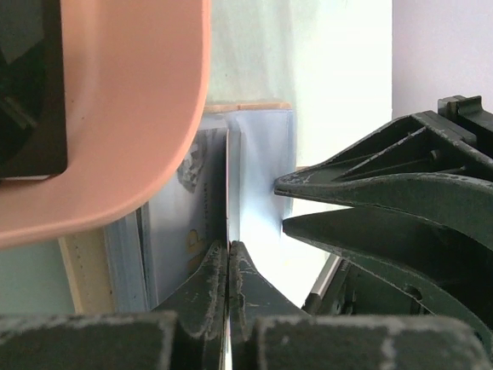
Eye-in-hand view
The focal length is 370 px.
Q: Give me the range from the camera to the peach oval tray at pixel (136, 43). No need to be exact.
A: That's 4 inches.
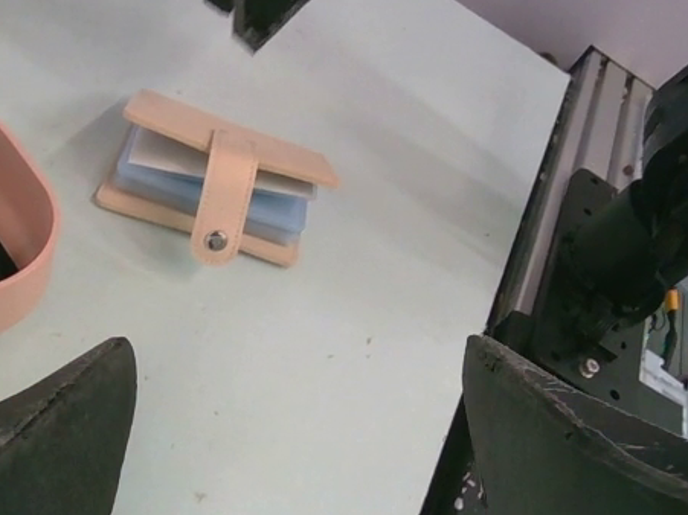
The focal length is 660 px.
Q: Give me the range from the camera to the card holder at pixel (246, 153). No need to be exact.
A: That's 12 inches.
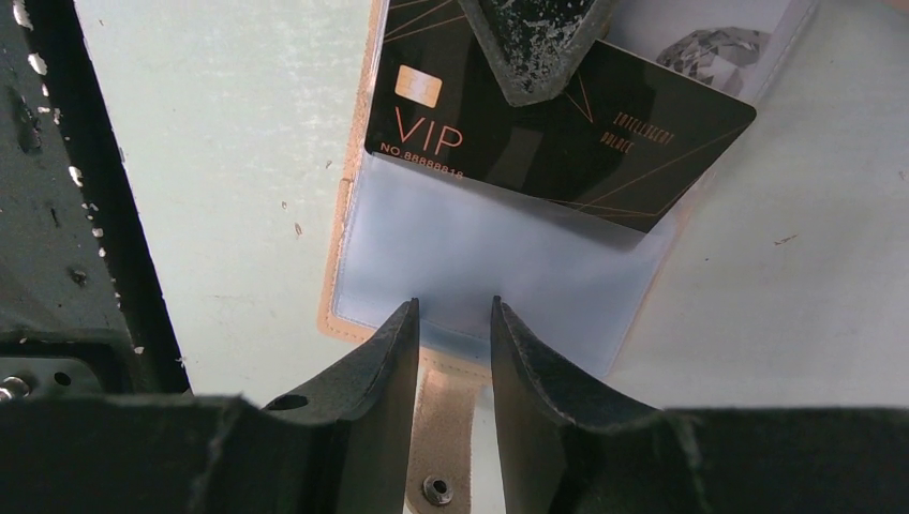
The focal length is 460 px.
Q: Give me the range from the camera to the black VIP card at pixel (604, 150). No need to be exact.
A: That's 5 inches.
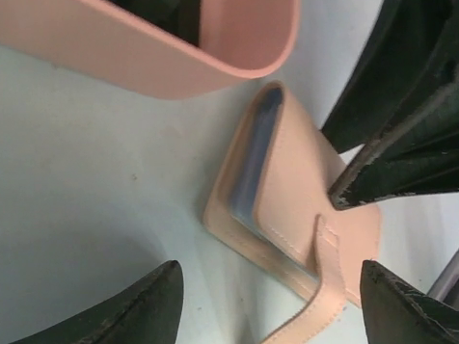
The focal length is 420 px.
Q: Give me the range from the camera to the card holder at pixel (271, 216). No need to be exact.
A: That's 6 inches.
